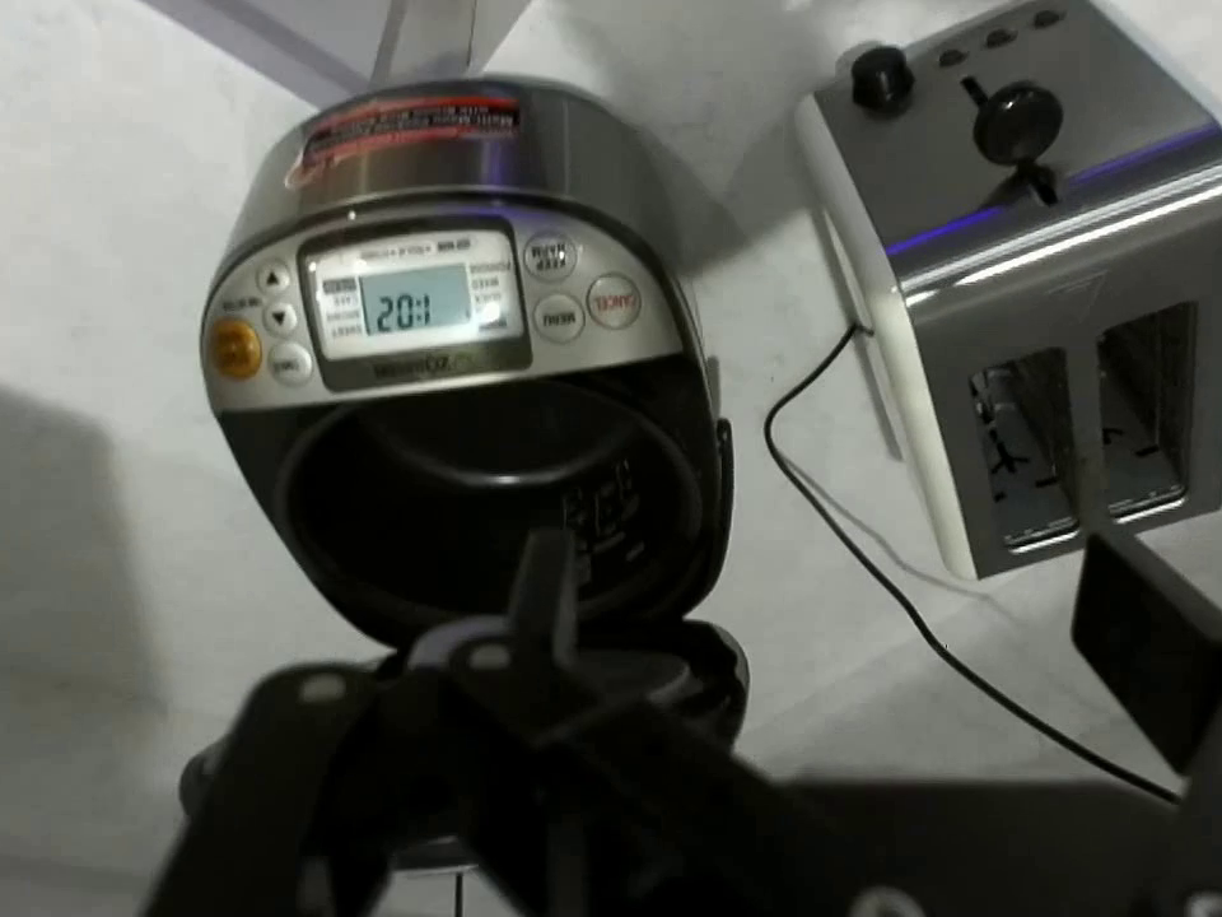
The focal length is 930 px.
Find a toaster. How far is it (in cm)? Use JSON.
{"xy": [1043, 285], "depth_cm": 37.3}
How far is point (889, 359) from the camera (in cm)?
40.6
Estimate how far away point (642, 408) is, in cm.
41.8
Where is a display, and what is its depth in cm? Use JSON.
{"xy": [414, 298], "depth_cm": 36.9}
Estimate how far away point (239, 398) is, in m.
0.384
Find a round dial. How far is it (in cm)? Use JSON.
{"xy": [881, 80], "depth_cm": 43.4}
